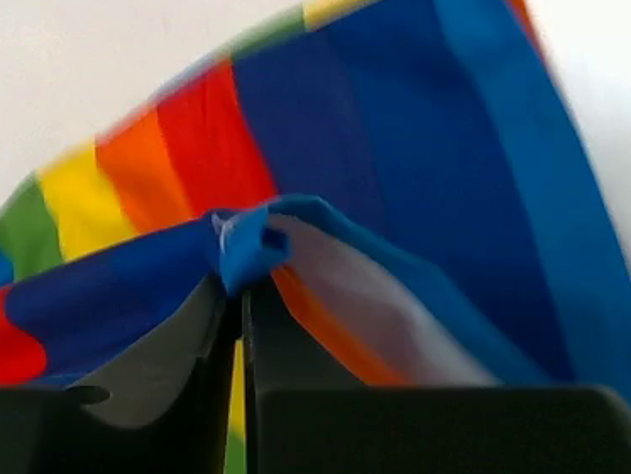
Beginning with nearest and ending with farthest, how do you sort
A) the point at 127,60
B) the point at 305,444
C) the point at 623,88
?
the point at 305,444 → the point at 623,88 → the point at 127,60

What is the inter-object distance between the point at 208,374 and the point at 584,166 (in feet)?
0.918

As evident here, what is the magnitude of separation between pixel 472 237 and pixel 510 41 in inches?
3.87

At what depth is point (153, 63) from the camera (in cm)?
43.8

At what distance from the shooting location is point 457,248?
1.063 ft

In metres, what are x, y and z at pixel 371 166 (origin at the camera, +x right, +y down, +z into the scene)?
(0.028, -0.037, 0.339)

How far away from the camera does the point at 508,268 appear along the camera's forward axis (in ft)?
1.045

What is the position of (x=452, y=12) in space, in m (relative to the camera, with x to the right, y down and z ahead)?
(0.069, -0.114, 0.329)

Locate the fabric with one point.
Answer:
(256, 242)

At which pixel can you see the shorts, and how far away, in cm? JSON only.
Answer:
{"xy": [405, 132], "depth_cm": 33.3}

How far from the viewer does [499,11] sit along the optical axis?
0.323 m

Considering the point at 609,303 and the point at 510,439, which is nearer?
the point at 510,439

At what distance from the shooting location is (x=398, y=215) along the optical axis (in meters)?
0.333

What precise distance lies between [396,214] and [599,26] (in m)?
0.129

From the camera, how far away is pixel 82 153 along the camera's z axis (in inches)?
17.90

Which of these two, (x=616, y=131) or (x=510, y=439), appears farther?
(x=616, y=131)

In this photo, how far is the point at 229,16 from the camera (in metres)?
0.404

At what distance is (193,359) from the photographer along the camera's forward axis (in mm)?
85
